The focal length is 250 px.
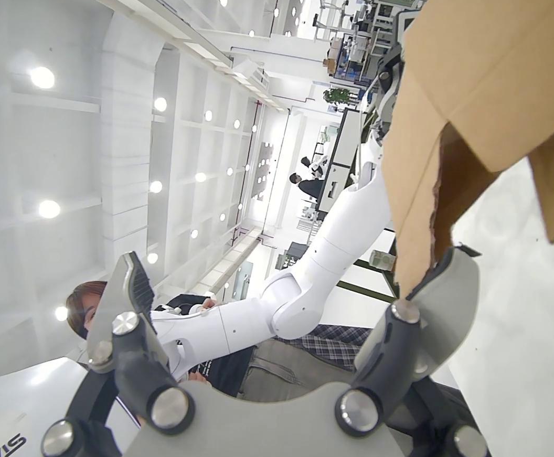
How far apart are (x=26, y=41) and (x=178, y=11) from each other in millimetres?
2370

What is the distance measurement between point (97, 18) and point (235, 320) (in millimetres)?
5087

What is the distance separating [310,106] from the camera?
6.100 m

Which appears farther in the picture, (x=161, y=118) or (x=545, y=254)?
(x=161, y=118)

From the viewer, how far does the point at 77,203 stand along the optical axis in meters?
3.725

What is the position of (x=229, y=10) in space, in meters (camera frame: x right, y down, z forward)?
(-0.994, -4.539, 5.022)

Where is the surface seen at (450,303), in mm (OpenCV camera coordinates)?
(56, 24, 78)

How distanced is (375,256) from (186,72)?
17.336 ft

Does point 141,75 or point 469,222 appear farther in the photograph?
point 141,75

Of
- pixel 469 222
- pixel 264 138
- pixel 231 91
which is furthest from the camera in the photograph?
pixel 264 138

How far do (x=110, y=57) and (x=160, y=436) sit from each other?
5.049 meters

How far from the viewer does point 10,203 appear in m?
2.995

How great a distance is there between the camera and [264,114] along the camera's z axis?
6.792 m

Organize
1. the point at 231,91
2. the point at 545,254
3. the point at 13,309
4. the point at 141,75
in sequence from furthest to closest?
the point at 231,91 > the point at 141,75 > the point at 13,309 > the point at 545,254

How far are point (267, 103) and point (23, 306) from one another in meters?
6.507

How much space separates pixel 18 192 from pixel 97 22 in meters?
2.689

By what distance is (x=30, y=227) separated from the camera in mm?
3228

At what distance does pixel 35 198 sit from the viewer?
3.238 meters

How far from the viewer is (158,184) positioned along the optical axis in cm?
488.2

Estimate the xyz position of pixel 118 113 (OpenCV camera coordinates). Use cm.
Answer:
(-249.9, -182.4, 384.5)

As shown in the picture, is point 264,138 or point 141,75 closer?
point 141,75

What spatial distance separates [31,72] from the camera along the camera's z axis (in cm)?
290.3

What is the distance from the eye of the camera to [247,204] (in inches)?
284.48
